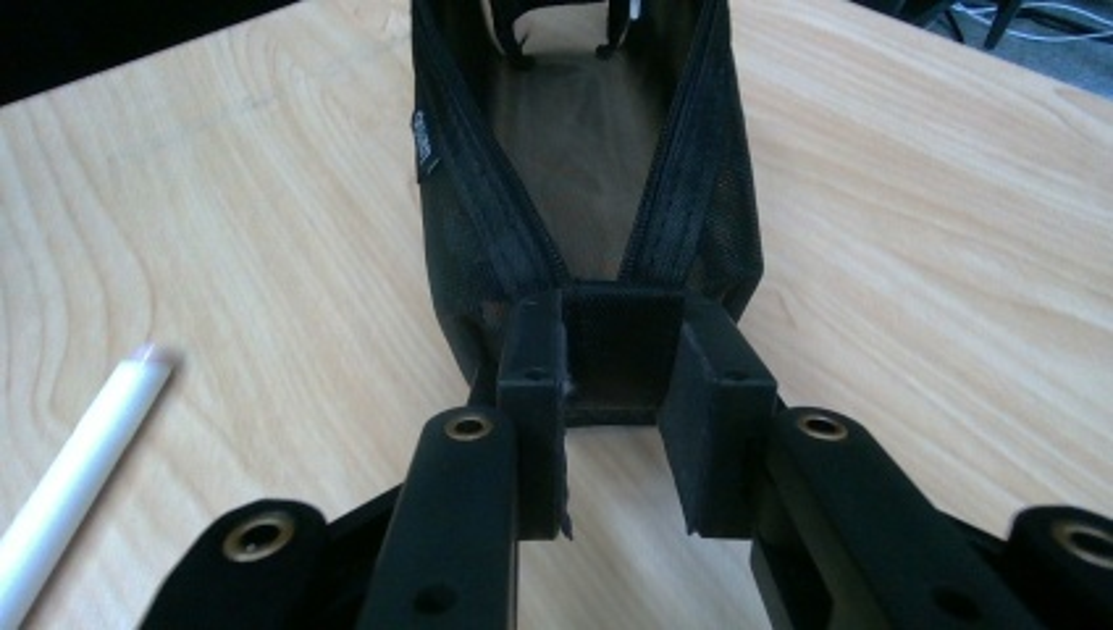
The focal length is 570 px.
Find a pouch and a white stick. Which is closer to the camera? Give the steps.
Pouch: at (591, 171), depth ≈ 22.1 cm
White stick: at (72, 484), depth ≈ 14.4 cm
Compare the depths: 14.4 < 22.1
Closer: white stick
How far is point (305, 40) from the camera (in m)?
0.30
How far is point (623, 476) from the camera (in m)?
0.15
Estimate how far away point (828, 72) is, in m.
0.26
